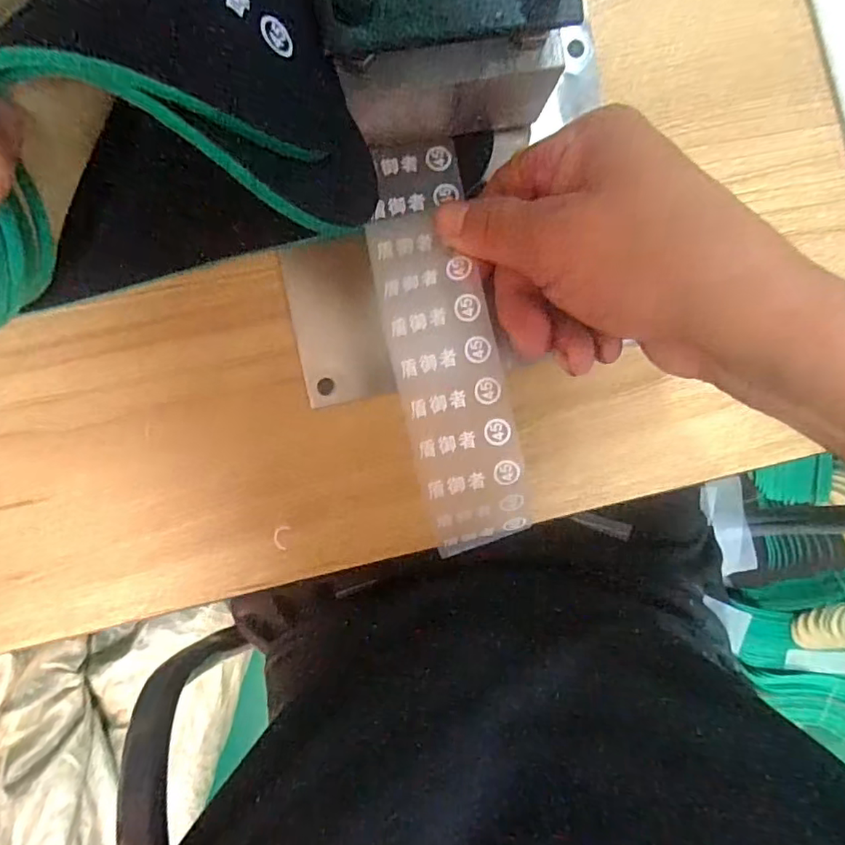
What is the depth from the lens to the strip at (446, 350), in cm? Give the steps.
Opposite edges: (396, 148), (485, 543)
Physical size across the line of sight ≈ 16.3 cm
Apparent size = √((485 - 396)² + (543 - 148)²) = 405 px
Focal length ≈ 570 px
Distance from the camera = focal length · physical size / apparent size = 570 · 16.3 / 405 = 22.9 cm
